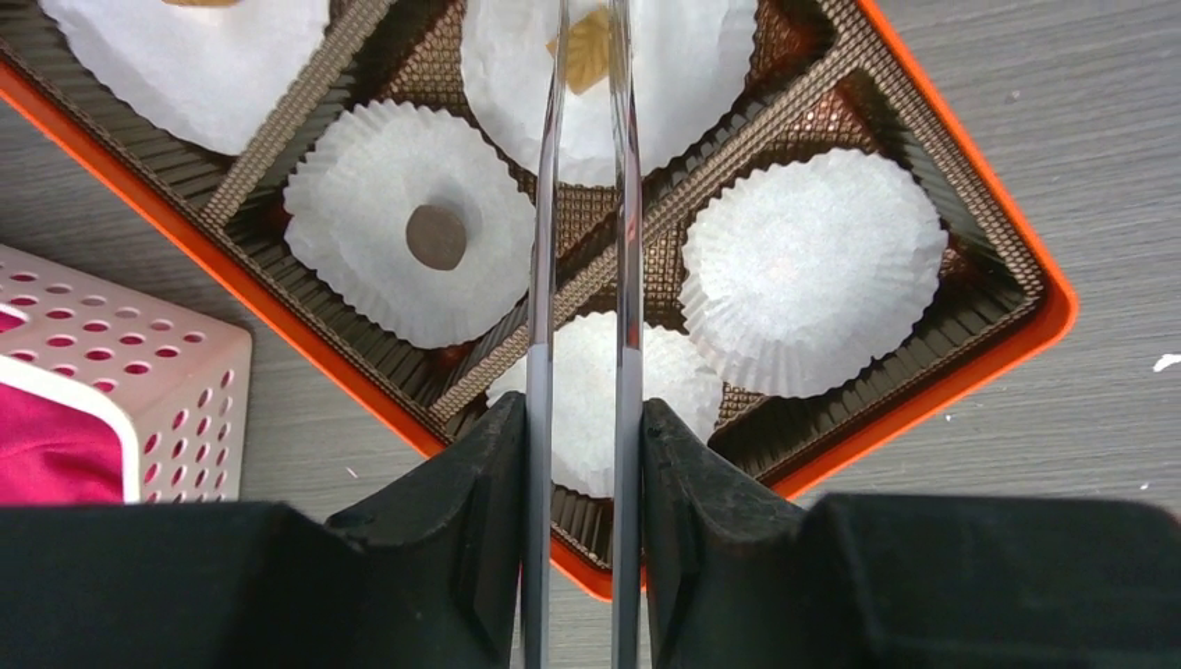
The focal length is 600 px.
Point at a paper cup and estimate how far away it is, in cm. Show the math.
Position in the image: (818, 243)
Opposite edges: (749, 177), (871, 360)
Size in the image = √((871 − 749)² + (360 − 177)²) = 220 px
Actual size ≈ 8.2 cm
Depth = focal length × actual size / size in the image = 600 × 8.2 / 220 = 22.4 cm
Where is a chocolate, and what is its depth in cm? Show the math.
Position in the image: (436, 236)
Opposite edges: (405, 231), (465, 243)
Size in the image = √((465 − 405)² + (243 − 231)²) = 61 px
Actual size ≈ 2.3 cm
Depth = focal length × actual size / size in the image = 600 × 2.3 / 61 = 22.6 cm
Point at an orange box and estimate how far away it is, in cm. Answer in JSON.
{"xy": [773, 435], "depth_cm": 23.7}
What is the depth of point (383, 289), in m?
0.242
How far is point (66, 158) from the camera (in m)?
0.252
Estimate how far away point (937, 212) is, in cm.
20.9
